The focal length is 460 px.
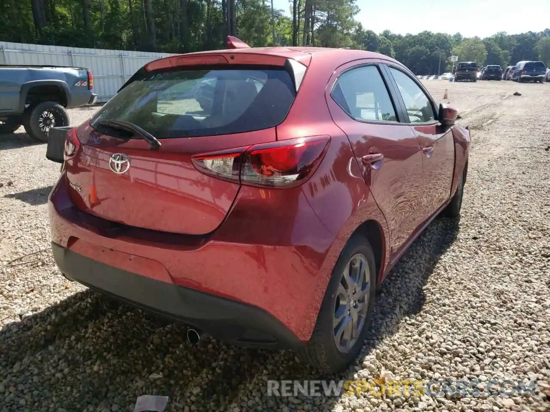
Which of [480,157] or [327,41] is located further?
[327,41]

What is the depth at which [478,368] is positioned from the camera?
8.48 ft

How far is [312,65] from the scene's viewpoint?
247 centimetres

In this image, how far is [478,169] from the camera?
7418mm

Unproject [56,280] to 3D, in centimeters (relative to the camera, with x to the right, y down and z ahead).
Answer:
(-164, 56, 348)

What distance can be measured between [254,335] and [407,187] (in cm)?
152

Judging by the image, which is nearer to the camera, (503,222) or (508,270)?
(508,270)

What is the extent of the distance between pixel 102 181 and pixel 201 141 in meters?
0.62

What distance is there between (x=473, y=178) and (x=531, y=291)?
3.68 m

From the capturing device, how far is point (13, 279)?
11.5 feet

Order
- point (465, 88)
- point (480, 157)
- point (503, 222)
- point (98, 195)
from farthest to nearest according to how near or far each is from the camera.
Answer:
point (465, 88) → point (480, 157) → point (503, 222) → point (98, 195)

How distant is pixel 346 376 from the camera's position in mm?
2516

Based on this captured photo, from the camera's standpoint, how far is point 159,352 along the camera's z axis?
106 inches

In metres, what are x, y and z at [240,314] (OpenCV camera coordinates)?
(-0.15, 0.47, 2.02)

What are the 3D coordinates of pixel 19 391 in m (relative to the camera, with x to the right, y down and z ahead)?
(-1.31, 0.95, 2.38)

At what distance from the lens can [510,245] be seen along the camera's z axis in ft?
14.1

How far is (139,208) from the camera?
222 centimetres

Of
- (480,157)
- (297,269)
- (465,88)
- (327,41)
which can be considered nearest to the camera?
(297,269)

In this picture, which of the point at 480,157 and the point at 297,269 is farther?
the point at 480,157

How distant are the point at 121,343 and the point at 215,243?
1188mm

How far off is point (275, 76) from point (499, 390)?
78.9 inches

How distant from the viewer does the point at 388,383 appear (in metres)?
2.47

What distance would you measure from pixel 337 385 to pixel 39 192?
4930 mm
